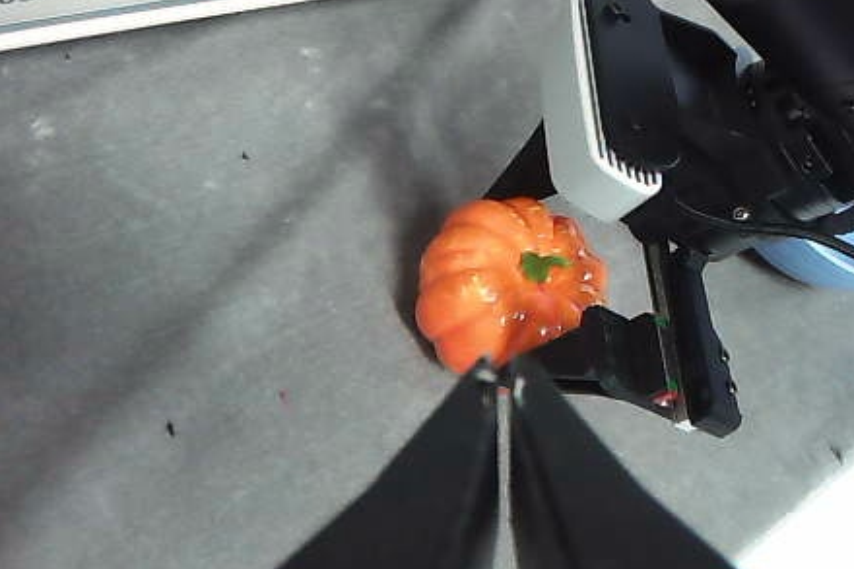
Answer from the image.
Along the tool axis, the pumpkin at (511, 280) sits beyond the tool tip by 7.9 inches.
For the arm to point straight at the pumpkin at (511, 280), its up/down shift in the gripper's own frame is 3.6 inches down.
